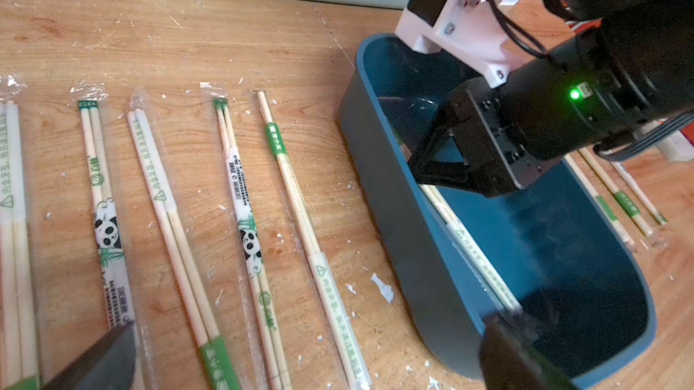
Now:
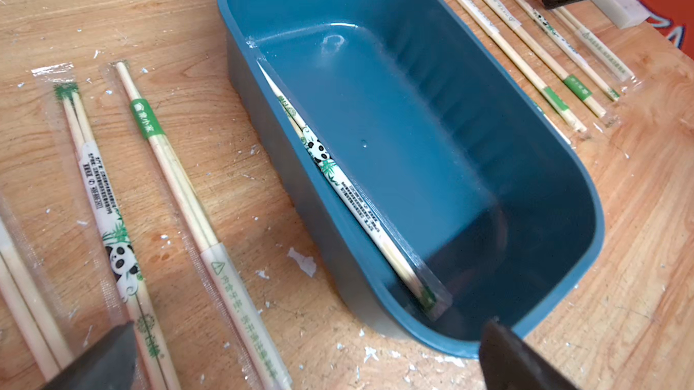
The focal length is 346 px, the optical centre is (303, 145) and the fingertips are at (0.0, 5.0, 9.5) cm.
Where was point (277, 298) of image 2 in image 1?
[361, 312]
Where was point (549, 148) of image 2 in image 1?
[607, 245]
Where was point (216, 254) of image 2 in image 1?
[320, 260]
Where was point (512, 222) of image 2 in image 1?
[564, 304]
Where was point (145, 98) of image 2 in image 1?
[275, 123]
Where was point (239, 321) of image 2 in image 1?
[333, 320]
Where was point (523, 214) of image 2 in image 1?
[575, 299]
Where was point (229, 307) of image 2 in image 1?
[326, 306]
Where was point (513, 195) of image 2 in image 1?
[567, 281]
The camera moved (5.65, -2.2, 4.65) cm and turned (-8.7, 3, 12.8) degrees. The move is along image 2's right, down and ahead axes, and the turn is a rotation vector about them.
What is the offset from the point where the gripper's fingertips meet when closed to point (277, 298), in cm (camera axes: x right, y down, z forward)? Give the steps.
Same point in image 1: (361, 312)
Lens distortion: small
Without the rotation = (361, 312) rotated by (8.7, -3, -12.8) degrees = (368, 237)
Shift in x = 368 − 277 = 91 px
Pixels from centre = 368 − 303 = 65 px
Depth = (focal length × move right − pixels from centre × move ahead) ÷ shift = (346 × 5.65 − 65 × 4.65) ÷ 91 = (1954.9 − 302.25) ÷ 91 = 1652.65 ÷ 91 = 18.2 cm
Right of the camera ≈ -1.4 cm
Down from the camera ≈ 7.5 cm
From the fingertips = (right, down, depth) − fingertips = (-1.4, 7.5, 18.2) − (0.0, 5.0, 9.5) = (-1.4, 2.5, 8.7) cm
Would closing now pinch that exact spot? no
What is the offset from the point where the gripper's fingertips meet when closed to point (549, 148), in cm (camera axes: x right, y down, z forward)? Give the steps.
Same point in image 1: (607, 245)
Lens distortion: small
Without the rotation = (607, 245) rotated by (8.7, -3, -12.8) degrees = (580, 125)
Shift in x = 580 − 549 = 31 px
Pixels from centre = 580 − 303 = 277 px
Depth = (focal length × move right − pixels from centre × move ahead) ÷ shift = (346 × 5.65 − 277 × 4.65) ÷ 31 = (1954.9 − 1288.05) ÷ 31 = 666.85 ÷ 31 = 21.5 cm
Right of the camera = (x − centre x) × depth ÷ focal length = (549 − 303) × 21.5 ÷ 346 = 15.3 cm
Down from the camera = (y − centre y) × depth ÷ focal length = (148 − 145) × 21.5 ÷ 346 = 0.2 cm
From the fingertips = (right, down, depth) − fingertips = (15.3, 0.2, 21.5) − (0.0, 5.0, 9.5) = (15.3, -4.8, 12.0) cm
Would closing now pinch that exact spot? no
